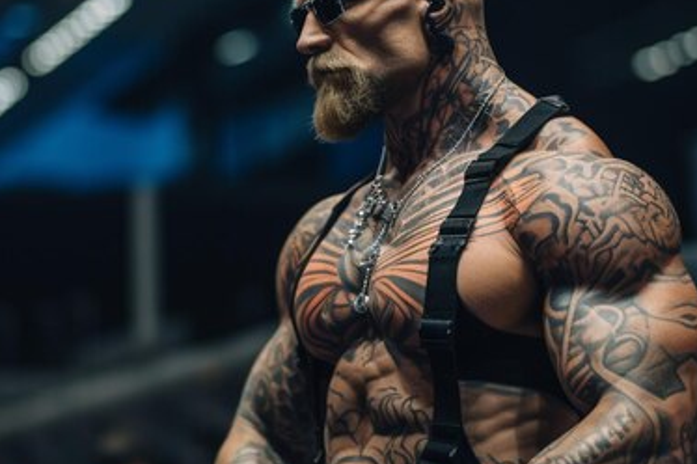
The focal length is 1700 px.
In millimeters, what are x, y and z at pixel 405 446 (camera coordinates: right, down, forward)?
(87, 329, 2618)

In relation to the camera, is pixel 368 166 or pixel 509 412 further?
pixel 368 166

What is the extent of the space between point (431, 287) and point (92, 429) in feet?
31.9

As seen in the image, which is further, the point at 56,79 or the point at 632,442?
the point at 56,79

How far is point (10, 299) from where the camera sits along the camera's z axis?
20242mm

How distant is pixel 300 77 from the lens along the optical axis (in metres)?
17.4

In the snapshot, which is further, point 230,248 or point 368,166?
point 230,248

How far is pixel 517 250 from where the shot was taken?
2549mm

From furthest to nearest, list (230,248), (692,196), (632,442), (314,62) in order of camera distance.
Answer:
(230,248) > (692,196) > (314,62) > (632,442)

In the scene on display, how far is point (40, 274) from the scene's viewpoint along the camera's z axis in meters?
20.1

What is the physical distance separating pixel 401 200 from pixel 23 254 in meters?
17.5

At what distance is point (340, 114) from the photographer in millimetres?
2770

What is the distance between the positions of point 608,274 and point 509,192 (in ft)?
0.70

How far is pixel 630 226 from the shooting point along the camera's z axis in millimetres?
2476

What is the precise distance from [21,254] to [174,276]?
71.2 inches

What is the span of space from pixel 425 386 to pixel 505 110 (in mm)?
505

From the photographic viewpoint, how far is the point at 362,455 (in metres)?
2.68

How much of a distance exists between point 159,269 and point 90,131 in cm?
247

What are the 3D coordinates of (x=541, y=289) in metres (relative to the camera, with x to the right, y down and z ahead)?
(0.29, 0.09, 2.58)

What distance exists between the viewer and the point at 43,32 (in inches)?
635

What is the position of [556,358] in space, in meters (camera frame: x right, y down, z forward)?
(0.30, 0.18, 2.48)

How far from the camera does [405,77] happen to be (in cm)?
279

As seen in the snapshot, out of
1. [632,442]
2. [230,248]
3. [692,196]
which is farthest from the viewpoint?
[230,248]
